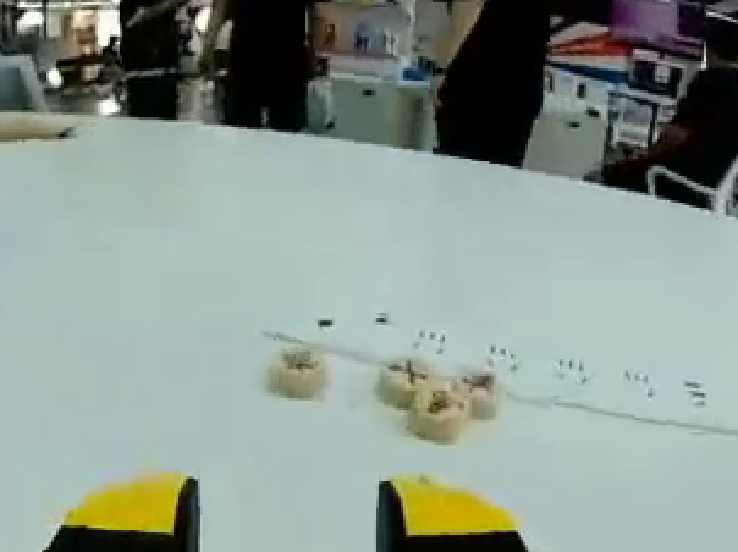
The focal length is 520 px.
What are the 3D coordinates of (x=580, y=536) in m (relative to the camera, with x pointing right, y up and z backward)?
(0.085, -0.100, -0.172)

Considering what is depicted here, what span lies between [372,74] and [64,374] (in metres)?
3.585

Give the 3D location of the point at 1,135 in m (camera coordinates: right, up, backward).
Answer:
(-0.636, 0.243, -0.716)

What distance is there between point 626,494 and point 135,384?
0.230 metres

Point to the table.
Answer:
[81,311]

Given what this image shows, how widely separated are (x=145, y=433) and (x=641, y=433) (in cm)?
23.5

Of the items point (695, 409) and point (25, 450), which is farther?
point (695, 409)

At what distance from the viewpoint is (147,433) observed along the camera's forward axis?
0.647 ft

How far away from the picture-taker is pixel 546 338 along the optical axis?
31.2cm

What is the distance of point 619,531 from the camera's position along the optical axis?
6.82 inches

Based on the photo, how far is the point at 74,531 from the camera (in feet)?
0.253

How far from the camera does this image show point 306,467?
0.196 metres

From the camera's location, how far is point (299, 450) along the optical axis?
8.03 inches

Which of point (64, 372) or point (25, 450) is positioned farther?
point (64, 372)

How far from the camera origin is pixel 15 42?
12.451ft

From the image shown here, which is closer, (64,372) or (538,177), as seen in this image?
(64,372)

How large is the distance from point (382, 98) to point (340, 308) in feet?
8.972

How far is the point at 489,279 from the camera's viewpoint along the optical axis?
0.384m
